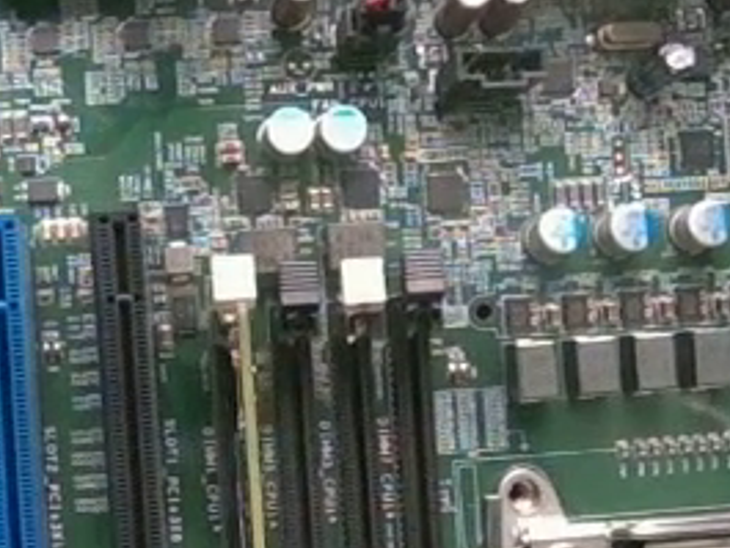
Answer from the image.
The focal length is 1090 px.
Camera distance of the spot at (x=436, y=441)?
18.9 centimetres
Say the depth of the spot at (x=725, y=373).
19.7 centimetres
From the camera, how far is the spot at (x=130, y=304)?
17.7 centimetres
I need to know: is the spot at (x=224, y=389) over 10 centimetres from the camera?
Yep
